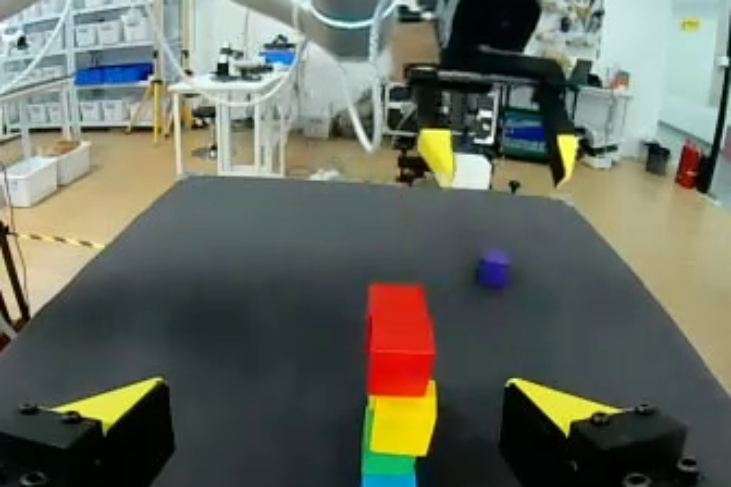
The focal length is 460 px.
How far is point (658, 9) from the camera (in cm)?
379.1
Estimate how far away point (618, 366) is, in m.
0.361
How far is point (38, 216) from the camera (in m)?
2.377
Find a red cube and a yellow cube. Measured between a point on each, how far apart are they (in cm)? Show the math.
Red cube: at (399, 322), depth ≈ 22.7 cm
Yellow cube: at (405, 420), depth ≈ 20.8 cm
Offset in the image plane ≈ 4.6 cm
Depth offset = 22.7 - 20.8 = 1.9 cm
Distance = sqrt(offset in the image plane^2 + depth offset^2) = sqrt(4.6^2 + 1.9^2) = 5.0 cm
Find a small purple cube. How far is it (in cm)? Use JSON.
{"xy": [497, 264], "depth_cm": 48.3}
